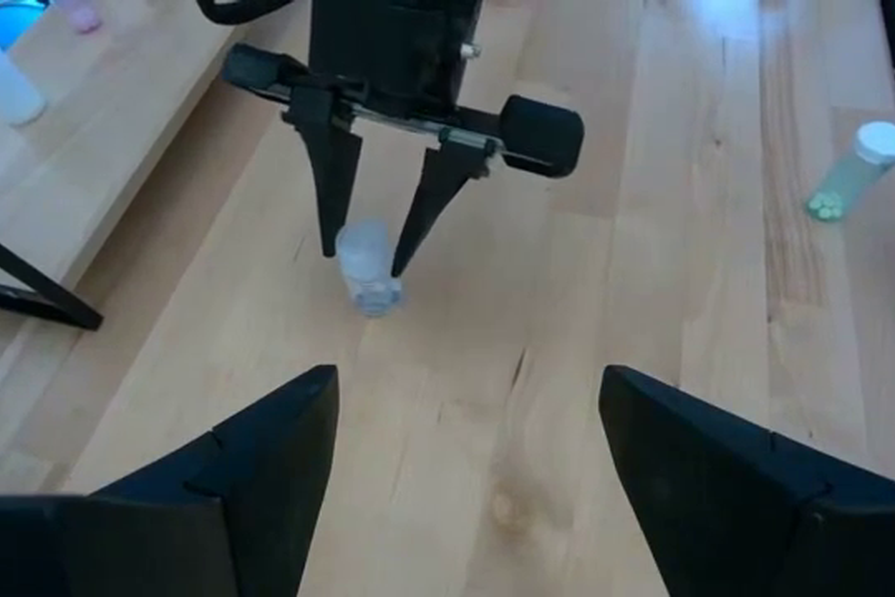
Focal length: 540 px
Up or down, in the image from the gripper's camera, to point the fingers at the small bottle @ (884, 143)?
Up.
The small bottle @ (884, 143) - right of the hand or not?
Yes.
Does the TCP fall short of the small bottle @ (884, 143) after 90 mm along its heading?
Yes.
